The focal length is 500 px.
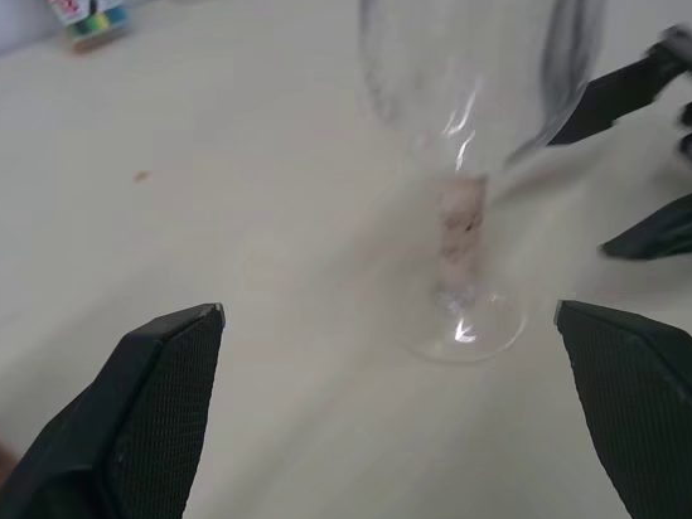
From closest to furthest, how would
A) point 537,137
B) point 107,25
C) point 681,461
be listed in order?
point 681,461 < point 537,137 < point 107,25

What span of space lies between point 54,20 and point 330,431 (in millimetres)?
492

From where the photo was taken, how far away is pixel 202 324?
0.298 ft

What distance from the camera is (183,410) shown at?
0.259ft

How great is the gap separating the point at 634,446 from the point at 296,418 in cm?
14.9

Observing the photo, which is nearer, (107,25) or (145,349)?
(145,349)

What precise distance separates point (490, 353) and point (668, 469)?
0.151 m

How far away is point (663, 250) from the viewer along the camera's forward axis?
0.189 meters

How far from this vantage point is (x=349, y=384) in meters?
0.213

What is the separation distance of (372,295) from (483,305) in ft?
0.175

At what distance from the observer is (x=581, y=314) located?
93mm

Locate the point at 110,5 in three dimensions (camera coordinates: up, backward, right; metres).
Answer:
(0.254, -0.502, -0.235)

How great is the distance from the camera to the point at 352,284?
25.2cm

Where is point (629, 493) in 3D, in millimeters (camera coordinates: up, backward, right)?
(-36, -75, 44)

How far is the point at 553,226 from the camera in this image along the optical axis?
0.869 ft

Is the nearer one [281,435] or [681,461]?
[681,461]

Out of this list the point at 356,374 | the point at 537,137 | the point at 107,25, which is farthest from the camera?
the point at 107,25

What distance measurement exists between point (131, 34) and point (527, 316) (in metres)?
0.508

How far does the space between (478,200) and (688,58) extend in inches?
5.07

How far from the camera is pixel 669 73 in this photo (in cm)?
23.2

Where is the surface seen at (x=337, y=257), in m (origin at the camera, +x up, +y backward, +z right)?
(0.001, -0.266, -0.005)

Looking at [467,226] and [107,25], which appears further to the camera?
[107,25]

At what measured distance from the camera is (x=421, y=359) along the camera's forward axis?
218mm
